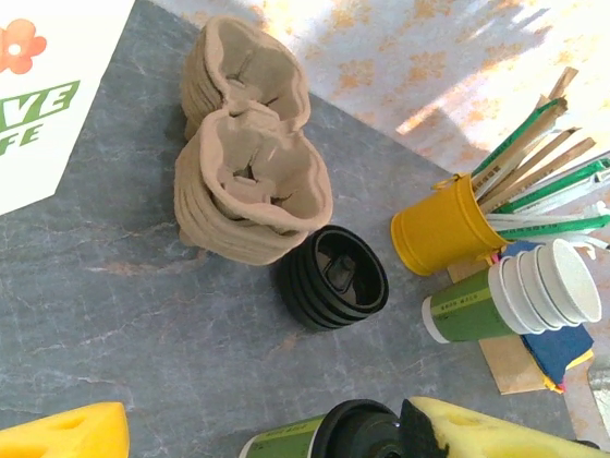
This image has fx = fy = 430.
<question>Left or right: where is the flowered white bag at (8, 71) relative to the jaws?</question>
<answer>Left.</answer>
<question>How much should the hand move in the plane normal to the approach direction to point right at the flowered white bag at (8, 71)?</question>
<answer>Left 101 mm, then up 67 mm.</answer>
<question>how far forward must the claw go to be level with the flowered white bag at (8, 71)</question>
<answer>Approx. 114 mm.</answer>
